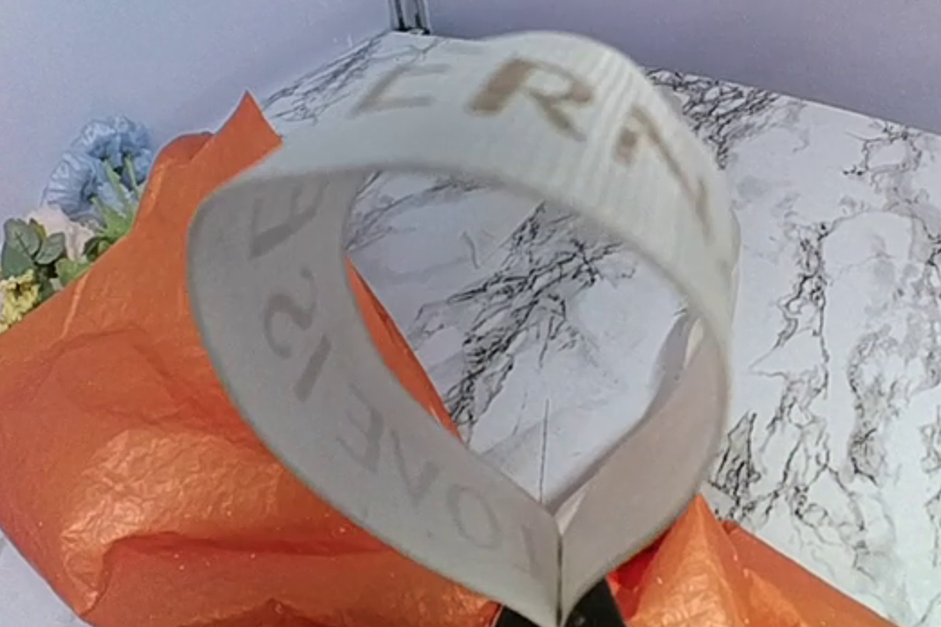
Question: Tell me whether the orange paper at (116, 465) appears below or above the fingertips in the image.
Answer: above

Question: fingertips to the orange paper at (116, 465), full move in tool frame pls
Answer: left: 6.5 inches, then down: 2.4 inches, then forward: 2.5 inches

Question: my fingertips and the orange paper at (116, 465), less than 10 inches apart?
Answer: yep

